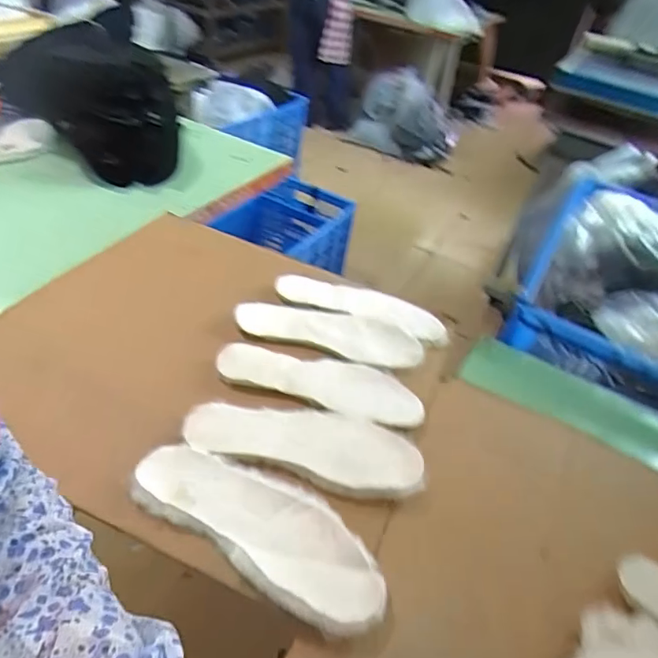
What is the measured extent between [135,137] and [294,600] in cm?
86.3

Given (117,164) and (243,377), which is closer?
(243,377)

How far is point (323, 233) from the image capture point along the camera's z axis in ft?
5.670

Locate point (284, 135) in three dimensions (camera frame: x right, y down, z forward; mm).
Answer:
(-184, -790, 2035)

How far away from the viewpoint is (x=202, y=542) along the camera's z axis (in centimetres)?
49.8

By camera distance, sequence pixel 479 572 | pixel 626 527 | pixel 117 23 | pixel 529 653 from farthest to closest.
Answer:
pixel 117 23, pixel 626 527, pixel 479 572, pixel 529 653

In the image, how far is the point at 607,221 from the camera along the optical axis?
1063mm

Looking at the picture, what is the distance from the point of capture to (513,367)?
809mm

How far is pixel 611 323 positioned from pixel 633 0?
1.361 m

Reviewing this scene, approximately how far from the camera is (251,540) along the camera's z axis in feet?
1.612

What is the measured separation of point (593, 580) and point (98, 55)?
1.197m

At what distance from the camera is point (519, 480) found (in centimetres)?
59.9

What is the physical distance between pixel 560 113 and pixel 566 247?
0.879 metres

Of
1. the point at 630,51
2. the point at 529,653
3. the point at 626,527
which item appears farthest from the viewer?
the point at 630,51

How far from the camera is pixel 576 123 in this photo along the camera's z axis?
165.7 centimetres

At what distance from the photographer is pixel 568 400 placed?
793mm

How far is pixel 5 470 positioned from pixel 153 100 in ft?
2.891

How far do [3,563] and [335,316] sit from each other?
58.6 centimetres

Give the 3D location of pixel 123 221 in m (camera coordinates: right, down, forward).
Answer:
(-0.406, -0.213, 0.983)

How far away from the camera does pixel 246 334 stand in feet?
2.360

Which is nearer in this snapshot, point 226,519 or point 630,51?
point 226,519

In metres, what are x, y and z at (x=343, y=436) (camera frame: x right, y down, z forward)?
(0.018, 0.131, 0.599)

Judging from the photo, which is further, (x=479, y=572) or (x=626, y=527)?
(x=626, y=527)
